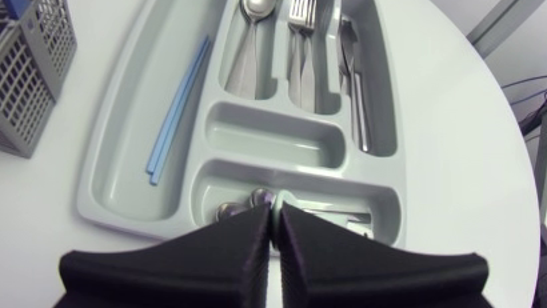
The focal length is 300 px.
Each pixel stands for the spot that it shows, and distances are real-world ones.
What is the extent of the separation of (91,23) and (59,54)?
0.277 ft

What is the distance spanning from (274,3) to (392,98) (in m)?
0.195

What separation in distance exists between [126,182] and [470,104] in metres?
0.519

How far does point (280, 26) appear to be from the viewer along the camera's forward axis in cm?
33.8

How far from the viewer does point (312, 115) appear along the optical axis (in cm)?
27.1

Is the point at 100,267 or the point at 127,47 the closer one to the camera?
the point at 100,267

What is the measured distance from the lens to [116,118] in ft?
0.775

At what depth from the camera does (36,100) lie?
213 millimetres

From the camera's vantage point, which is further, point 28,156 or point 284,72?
point 284,72

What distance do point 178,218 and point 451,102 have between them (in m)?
0.432

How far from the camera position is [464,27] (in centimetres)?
77.0

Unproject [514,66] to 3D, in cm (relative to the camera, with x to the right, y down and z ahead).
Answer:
(85.5, -29.3, 79.3)

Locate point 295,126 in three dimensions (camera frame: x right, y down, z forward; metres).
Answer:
(0.020, -0.026, 0.277)

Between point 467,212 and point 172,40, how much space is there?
0.429 meters

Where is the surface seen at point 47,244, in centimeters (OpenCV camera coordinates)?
(-19.4, 8.2, 20.0)

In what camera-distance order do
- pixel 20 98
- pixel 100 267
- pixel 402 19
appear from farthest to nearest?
1. pixel 402 19
2. pixel 20 98
3. pixel 100 267

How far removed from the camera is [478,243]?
327mm

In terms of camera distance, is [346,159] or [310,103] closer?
[346,159]

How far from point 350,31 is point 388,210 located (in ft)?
0.854

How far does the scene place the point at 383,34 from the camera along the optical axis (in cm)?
34.4

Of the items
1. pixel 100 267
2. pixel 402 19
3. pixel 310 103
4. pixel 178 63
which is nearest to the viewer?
pixel 100 267

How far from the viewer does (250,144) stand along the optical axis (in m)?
0.281

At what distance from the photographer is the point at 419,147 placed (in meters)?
0.359
